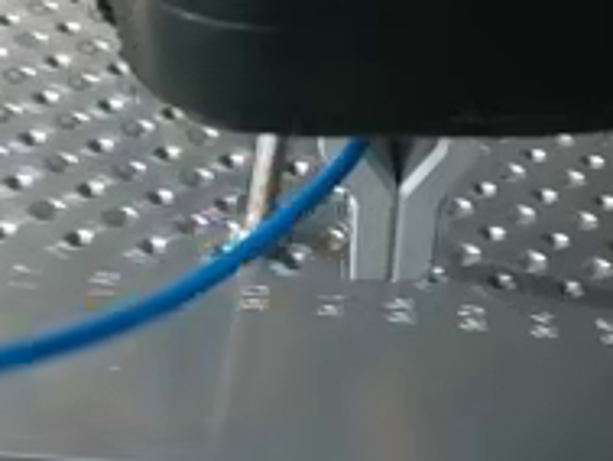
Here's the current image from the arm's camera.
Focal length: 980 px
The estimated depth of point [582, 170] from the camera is 13 inches.
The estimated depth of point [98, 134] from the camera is 12 inches.
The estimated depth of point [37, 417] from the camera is 9 inches.
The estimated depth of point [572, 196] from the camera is 12 inches.
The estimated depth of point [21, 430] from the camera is 9 inches.
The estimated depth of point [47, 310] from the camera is 10 inches.
